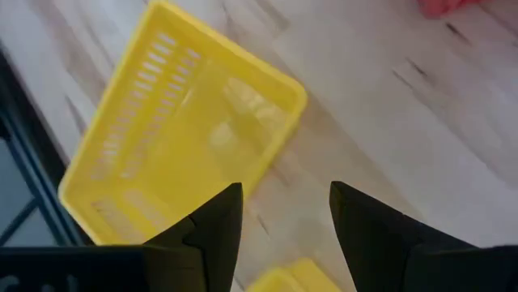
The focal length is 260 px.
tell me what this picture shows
a blurry view past two black gripper fingers of a yellow plastic basket on a light wood-look surface, with another yellow item at the bottom and a bit of something red at the top.
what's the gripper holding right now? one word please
nothing
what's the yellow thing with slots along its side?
it's a plastic basket.
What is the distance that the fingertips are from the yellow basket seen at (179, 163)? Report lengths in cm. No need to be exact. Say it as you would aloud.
twelve centimetres
